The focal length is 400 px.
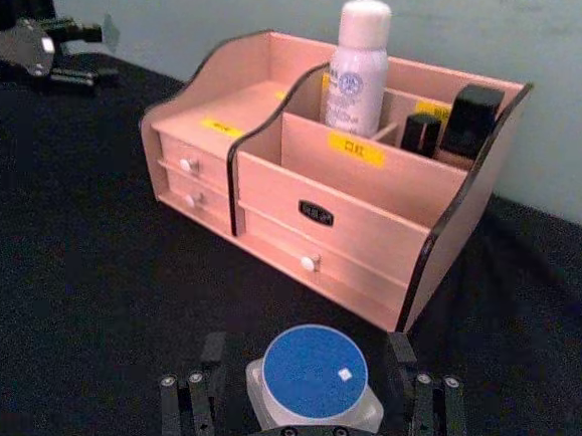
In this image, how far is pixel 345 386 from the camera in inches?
7.59

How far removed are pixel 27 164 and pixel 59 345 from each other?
0.286m

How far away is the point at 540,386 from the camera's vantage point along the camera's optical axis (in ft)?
0.837

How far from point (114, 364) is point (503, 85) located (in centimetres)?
36.4

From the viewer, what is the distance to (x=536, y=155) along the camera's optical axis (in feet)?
1.345

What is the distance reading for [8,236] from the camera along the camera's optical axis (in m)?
0.359

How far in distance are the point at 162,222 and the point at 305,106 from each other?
0.175 metres

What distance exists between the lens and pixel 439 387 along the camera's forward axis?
134 millimetres

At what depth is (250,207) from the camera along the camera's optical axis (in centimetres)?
33.2

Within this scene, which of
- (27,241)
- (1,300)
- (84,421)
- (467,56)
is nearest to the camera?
(84,421)

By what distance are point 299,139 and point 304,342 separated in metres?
0.185

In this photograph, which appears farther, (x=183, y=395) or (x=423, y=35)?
(x=423, y=35)

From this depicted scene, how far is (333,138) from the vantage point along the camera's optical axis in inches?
12.51

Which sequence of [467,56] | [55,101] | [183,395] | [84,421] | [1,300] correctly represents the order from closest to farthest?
[183,395] < [84,421] < [1,300] < [467,56] < [55,101]

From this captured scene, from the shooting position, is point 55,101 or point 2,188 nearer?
point 2,188

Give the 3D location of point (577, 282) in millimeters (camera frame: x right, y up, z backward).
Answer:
(239, -54, -329)

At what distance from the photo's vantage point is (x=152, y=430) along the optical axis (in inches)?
9.01

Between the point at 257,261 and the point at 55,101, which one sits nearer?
the point at 257,261

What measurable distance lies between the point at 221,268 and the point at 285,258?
0.181ft

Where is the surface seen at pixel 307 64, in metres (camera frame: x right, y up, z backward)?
(0.018, 0.168, -0.434)

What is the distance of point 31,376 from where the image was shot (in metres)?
0.253

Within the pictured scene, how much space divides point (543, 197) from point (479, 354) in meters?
0.236

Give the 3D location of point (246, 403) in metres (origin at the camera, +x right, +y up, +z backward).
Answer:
(-0.028, -0.116, -0.245)
